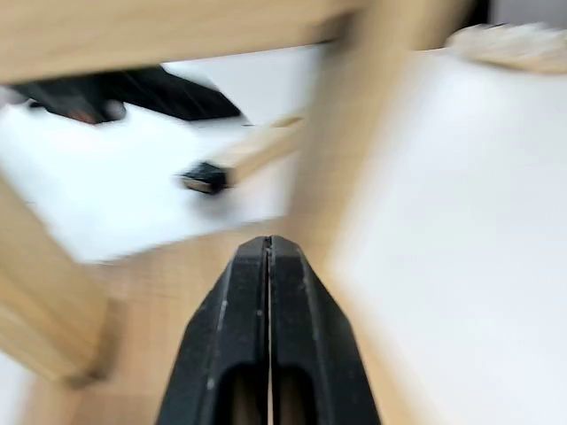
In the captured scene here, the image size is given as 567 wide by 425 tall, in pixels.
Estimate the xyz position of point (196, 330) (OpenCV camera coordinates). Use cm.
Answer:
(-1.8, 2.3, 6.1)

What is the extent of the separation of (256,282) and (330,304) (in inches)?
0.74

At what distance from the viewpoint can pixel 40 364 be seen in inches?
4.31

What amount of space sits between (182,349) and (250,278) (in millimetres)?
22

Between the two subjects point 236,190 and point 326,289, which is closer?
point 326,289

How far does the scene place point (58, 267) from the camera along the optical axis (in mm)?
118

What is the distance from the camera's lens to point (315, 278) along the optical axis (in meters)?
0.070

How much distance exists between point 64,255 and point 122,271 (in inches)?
1.51

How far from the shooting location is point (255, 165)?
0.807 ft

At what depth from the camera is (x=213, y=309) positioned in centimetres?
6.3

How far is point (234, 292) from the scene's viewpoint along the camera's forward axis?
65 millimetres

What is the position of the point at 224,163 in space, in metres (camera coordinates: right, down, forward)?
(-0.043, -0.054, 0.223)

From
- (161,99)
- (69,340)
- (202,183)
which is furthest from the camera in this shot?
(202,183)

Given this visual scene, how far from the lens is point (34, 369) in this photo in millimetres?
112

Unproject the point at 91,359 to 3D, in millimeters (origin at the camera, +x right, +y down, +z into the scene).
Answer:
(-84, 60, 123)

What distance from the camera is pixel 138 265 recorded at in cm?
16.3

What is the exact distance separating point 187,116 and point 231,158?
0.065 meters

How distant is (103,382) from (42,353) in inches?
1.04

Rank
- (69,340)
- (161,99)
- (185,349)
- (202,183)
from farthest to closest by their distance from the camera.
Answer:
(202,183) > (161,99) > (69,340) > (185,349)

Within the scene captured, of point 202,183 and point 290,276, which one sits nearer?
point 290,276

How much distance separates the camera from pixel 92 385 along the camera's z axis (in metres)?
0.115

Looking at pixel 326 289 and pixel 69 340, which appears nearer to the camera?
pixel 326 289

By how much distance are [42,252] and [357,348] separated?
127mm
